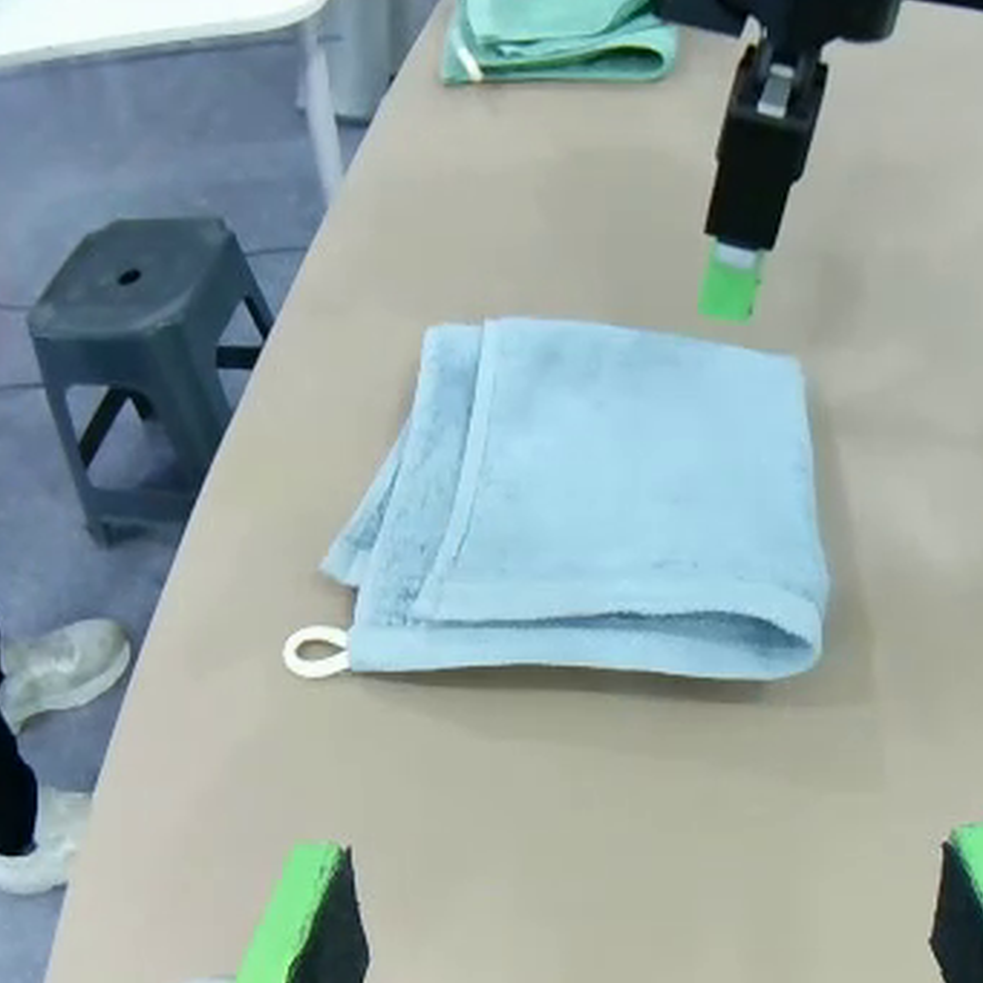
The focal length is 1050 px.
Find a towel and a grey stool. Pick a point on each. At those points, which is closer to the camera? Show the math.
Towel: at (589, 497), depth ≈ 45.5 cm
Grey stool: at (136, 312), depth ≈ 122.6 cm
Compare the depths: 45.5 < 122.6
Closer to the camera: towel
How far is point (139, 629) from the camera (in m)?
1.442
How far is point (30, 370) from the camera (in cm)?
177.1
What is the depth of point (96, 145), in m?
2.264
